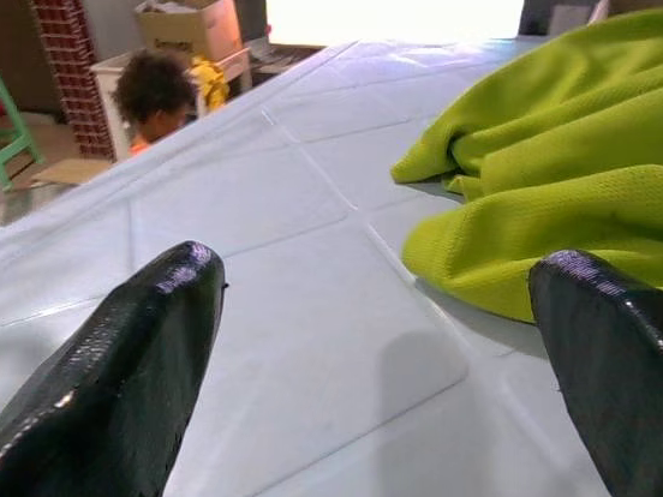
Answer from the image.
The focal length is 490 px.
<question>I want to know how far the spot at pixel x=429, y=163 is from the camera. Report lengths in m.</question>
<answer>~0.268 m</answer>
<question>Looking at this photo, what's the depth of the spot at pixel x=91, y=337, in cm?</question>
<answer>~6.5 cm</answer>
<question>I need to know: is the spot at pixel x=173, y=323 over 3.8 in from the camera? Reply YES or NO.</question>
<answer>NO</answer>
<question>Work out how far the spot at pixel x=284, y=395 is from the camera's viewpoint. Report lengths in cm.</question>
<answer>~15.6 cm</answer>
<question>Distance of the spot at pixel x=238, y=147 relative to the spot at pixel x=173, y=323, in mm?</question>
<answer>~267 mm</answer>
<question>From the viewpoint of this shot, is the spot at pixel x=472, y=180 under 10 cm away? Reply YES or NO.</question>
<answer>NO</answer>
